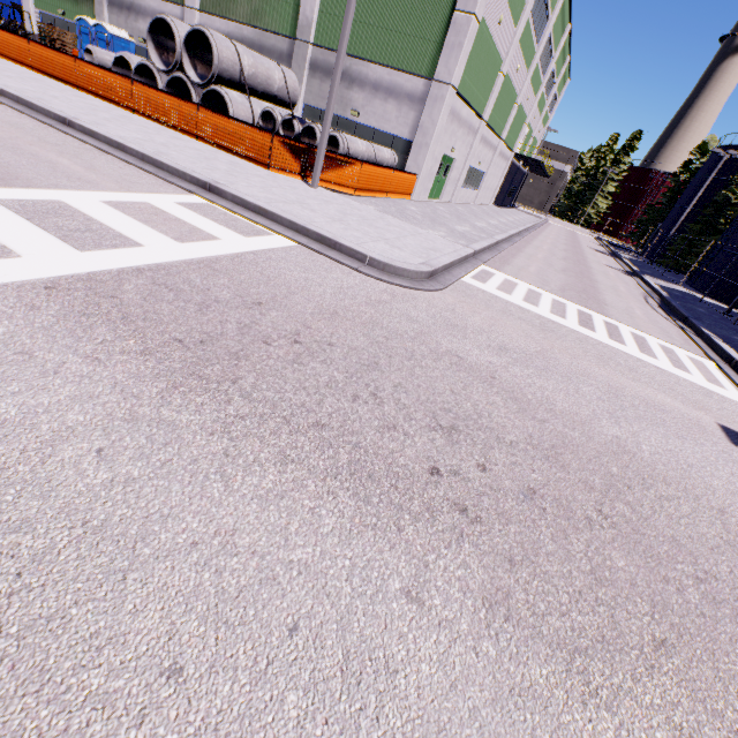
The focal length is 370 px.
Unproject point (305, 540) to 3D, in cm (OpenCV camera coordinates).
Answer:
(-40, 106, 229)

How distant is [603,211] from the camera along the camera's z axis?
234 feet

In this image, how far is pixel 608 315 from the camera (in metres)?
10.7

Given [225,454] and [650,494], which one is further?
[650,494]

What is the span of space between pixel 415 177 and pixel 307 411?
1862cm

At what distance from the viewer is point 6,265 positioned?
3.78m

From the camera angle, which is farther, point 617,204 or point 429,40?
point 617,204

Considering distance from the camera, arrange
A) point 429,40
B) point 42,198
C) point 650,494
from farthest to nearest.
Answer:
point 429,40
point 42,198
point 650,494

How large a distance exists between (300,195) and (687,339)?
12.4m

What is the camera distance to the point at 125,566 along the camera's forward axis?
74.3 inches

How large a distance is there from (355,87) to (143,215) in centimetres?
1772

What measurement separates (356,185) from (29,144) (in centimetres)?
961

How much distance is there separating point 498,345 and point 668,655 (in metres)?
4.33

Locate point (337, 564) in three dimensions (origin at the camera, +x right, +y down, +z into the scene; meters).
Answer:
(-0.19, 1.18, 2.22)

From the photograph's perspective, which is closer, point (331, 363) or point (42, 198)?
point (331, 363)

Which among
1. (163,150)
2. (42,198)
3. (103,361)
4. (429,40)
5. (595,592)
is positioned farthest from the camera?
(429,40)

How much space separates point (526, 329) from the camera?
7.25 meters

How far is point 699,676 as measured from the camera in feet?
7.63

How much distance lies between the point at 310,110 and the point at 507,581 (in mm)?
24316

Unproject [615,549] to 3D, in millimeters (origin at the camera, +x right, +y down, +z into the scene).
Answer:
(2015, 1477, 3020)

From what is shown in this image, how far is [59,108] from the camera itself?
1039cm

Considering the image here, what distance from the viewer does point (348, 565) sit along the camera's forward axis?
2.24 metres

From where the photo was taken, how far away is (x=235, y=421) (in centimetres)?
294
